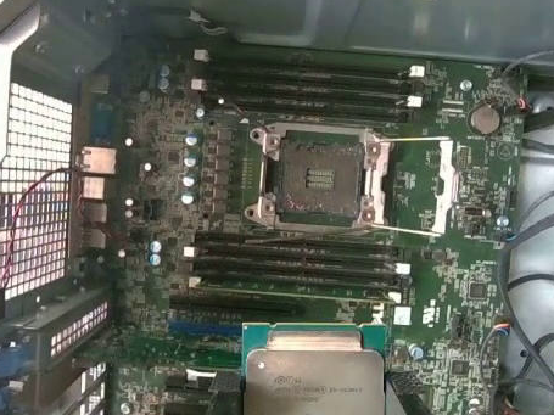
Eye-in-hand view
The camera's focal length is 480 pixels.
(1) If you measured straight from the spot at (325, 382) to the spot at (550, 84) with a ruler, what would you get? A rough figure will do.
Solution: approx. 13 inches
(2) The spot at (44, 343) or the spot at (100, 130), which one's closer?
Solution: the spot at (44, 343)
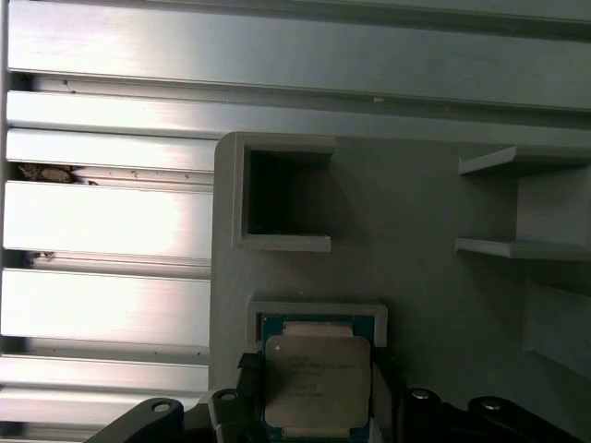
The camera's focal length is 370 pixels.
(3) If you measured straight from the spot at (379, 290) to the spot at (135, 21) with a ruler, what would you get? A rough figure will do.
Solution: approx. 6 inches
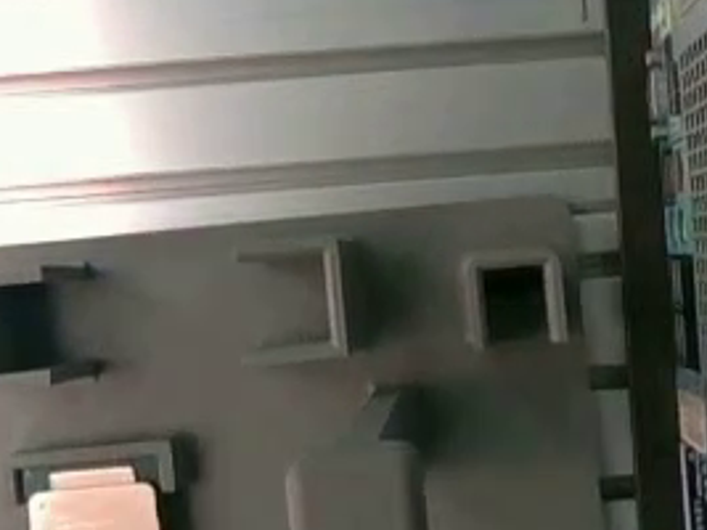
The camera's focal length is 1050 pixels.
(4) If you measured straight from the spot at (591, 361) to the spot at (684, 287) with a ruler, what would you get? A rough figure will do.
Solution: approx. 2 inches
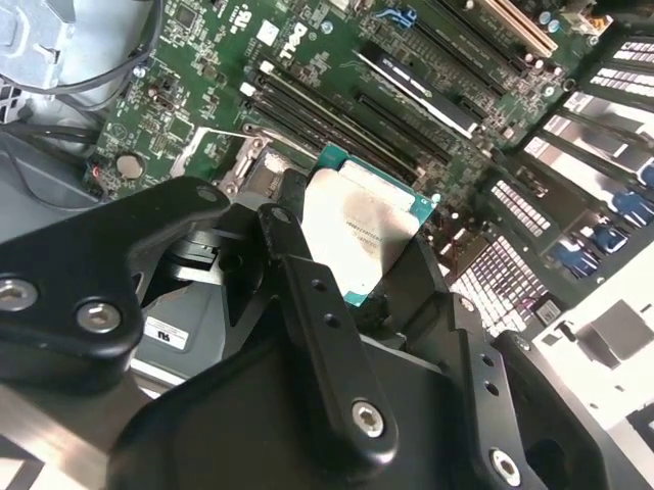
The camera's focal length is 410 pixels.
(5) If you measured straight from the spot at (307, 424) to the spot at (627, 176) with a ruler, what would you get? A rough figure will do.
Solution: approx. 10 inches
